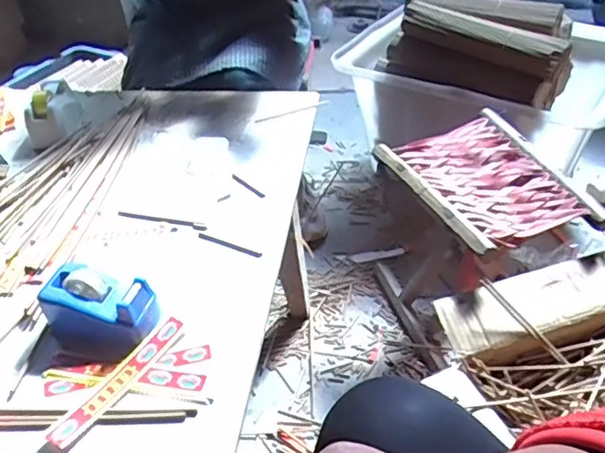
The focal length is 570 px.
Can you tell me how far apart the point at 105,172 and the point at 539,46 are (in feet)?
2.584

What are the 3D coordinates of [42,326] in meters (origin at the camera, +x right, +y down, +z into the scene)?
(-0.248, 0.095, 0.544)

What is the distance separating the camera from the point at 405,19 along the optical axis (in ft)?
3.974

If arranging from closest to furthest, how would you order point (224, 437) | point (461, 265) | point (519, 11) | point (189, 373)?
point (224, 437)
point (189, 373)
point (461, 265)
point (519, 11)

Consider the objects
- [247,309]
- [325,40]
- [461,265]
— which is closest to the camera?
[247,309]

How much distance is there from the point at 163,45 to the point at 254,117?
0.317m

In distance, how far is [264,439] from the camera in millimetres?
912

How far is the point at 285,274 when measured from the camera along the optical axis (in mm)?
1022

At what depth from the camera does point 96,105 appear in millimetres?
891

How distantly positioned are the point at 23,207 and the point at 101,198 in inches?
3.66

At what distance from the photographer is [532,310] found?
2.712 ft

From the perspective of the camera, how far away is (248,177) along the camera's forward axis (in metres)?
0.723

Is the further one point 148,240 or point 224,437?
point 148,240

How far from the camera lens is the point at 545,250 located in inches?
44.70

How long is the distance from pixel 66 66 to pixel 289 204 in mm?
1089

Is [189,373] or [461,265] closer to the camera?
[189,373]

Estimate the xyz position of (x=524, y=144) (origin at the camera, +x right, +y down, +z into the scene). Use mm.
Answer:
(367, -136, 942)

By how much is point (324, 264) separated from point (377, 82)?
40.5cm

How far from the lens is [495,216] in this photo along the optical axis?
0.843 metres

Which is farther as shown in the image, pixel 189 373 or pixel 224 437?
pixel 189 373

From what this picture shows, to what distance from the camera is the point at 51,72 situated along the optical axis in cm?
150.4

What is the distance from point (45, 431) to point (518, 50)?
0.976 meters

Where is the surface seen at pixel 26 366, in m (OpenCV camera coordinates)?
(-0.248, 0.126, 0.513)
